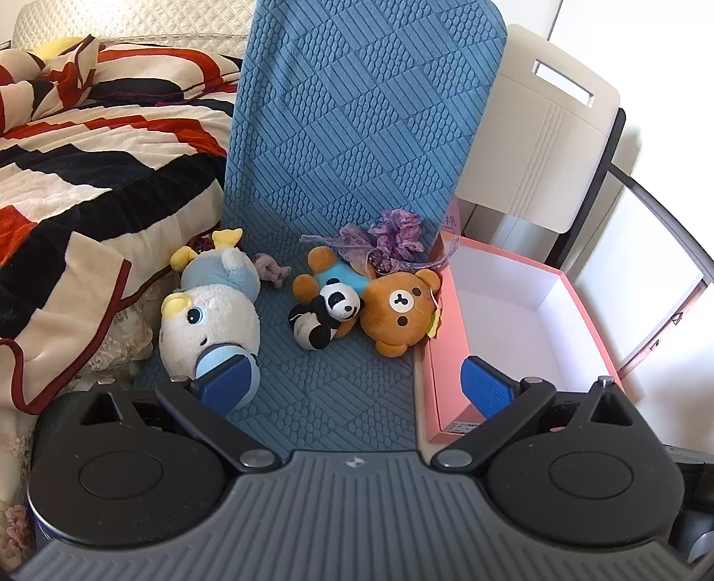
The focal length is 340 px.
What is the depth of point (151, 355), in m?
0.409
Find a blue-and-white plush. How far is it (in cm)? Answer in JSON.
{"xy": [209, 319], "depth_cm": 34.6}
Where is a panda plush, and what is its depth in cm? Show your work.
Pixel: (316, 321)
Edge pixels: (296, 340), (350, 286)
Apparent size = √((350 − 296)² + (340 − 286)²) = 76 px
Physical size ≈ 10.8 cm
Depth = focal length × physical size ÷ apparent size = 340 × 10.8 ÷ 76 = 48.3 cm
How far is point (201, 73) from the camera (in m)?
0.822
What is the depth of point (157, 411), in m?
0.083
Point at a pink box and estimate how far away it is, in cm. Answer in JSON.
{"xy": [514, 311], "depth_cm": 65.5}
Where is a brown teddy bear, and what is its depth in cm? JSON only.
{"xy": [397, 313], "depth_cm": 47.9}
